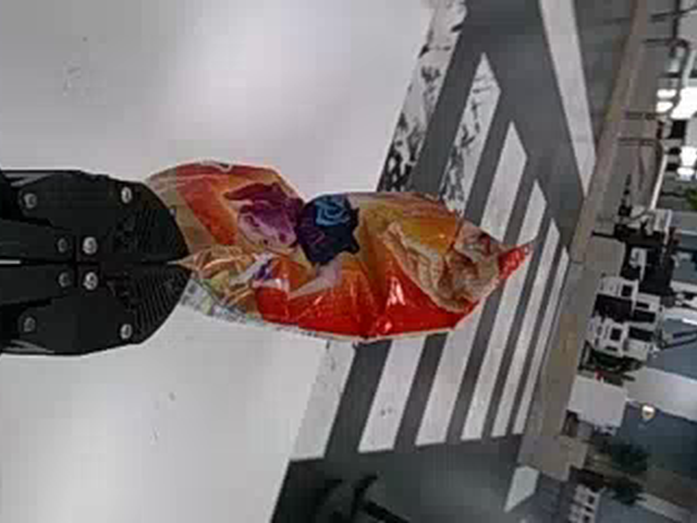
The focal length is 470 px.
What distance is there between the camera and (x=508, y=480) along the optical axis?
5.597 metres

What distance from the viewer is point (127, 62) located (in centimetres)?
32.9

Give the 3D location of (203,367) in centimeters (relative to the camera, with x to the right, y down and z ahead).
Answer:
(-13.8, 10.0, 44.4)

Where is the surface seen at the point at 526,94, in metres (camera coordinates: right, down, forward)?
(1.254, -1.182, 3.377)

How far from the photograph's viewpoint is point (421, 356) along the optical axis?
2.781 metres

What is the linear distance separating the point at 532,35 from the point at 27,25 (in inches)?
142.68

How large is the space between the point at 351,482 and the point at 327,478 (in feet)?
0.827

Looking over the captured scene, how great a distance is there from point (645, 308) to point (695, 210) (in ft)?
17.084

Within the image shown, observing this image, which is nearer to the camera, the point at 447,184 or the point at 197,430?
the point at 197,430

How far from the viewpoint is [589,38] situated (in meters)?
4.605

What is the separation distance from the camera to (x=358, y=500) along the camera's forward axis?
2.435 metres

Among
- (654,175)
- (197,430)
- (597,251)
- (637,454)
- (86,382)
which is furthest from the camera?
(637,454)

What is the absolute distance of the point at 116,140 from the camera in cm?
33.4

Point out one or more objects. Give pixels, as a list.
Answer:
- bag (353, 266)

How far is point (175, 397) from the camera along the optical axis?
423mm

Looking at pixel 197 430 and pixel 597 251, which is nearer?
pixel 197 430

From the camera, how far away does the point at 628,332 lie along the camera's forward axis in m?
8.228

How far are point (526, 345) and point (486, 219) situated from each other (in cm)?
223.5
